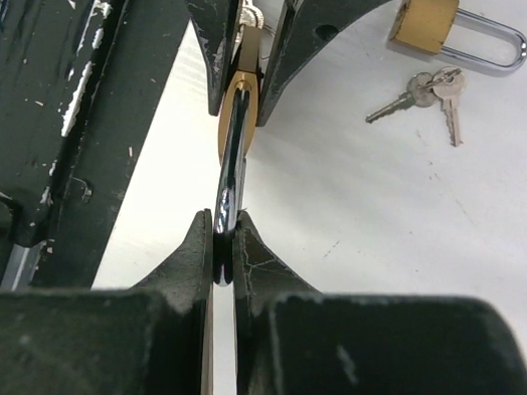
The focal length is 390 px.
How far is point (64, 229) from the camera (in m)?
0.266
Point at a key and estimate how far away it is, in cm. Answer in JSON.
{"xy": [418, 94], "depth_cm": 22.1}
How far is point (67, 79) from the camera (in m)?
0.233
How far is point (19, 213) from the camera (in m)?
0.245
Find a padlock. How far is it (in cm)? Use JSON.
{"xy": [427, 12], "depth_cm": 20.4}
